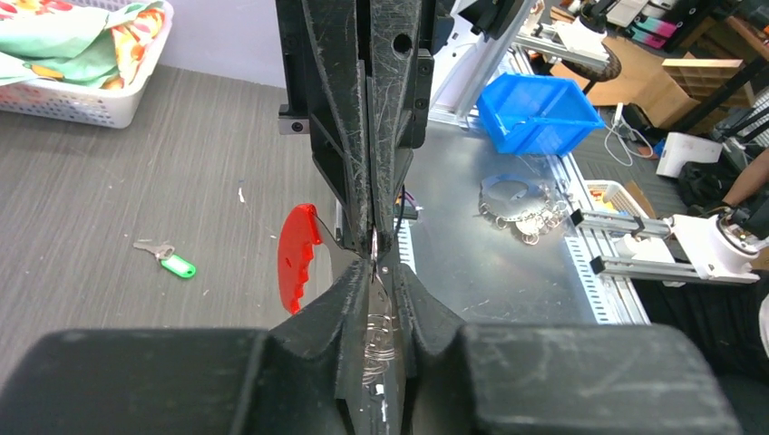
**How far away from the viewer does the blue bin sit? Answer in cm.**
91.6

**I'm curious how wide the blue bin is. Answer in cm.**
17.9

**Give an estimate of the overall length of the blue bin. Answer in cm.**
26.4

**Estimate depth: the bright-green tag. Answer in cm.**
52.1

